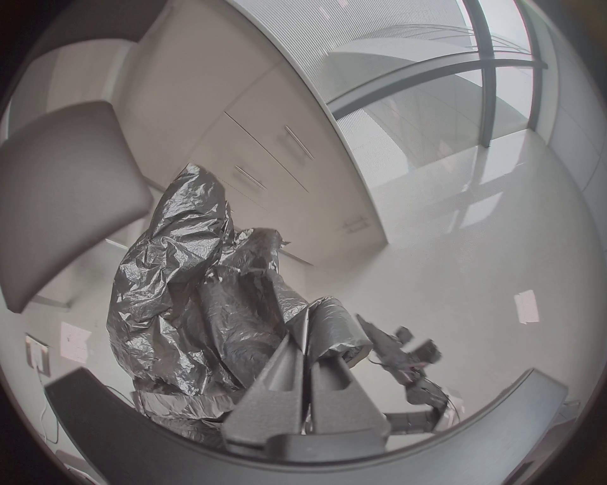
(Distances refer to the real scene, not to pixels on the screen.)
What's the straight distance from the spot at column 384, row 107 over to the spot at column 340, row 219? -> 72.3 cm
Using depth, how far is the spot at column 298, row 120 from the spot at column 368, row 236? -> 85.9 cm
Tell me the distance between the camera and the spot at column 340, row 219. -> 88.0 cm
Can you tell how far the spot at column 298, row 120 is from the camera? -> 41.2 cm
